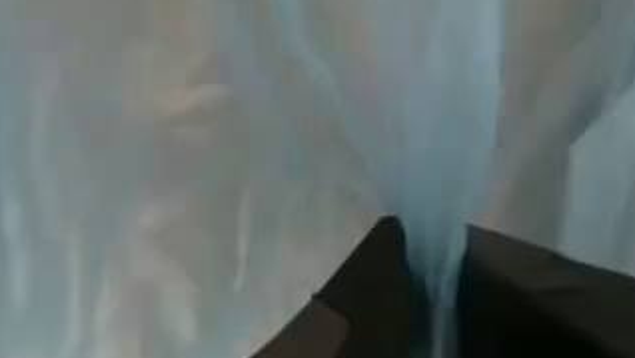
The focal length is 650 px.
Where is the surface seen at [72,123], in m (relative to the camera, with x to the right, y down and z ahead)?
(-0.048, -0.011, 0.129)

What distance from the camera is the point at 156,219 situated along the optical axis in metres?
0.138

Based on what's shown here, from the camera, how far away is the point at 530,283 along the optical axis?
74 millimetres

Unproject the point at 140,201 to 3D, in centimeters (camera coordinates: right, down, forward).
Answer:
(-3.6, 0.4, 13.6)

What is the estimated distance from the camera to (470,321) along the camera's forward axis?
0.229 feet

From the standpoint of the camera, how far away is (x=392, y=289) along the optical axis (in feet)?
0.259

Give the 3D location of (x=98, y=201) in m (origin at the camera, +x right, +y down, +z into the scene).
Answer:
(-0.045, 0.004, 0.135)

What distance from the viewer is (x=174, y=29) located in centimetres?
12.5

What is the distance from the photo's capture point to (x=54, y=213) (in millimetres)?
135

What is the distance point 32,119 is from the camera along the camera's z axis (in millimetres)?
128

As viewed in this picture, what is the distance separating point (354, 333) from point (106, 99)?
8.1 cm

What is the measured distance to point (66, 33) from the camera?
0.123 meters

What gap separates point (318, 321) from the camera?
7.2cm
